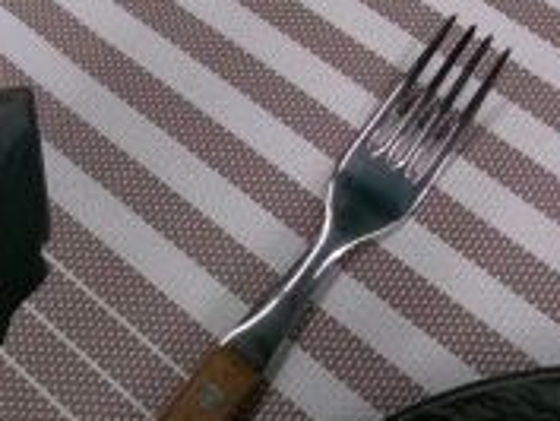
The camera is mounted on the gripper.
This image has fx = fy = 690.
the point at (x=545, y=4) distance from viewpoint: 20.3 cm
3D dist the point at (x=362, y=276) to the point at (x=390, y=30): 7.4 cm
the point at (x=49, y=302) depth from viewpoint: 18.2 cm
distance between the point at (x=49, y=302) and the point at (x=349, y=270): 8.0 cm
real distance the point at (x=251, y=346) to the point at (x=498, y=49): 11.1 cm
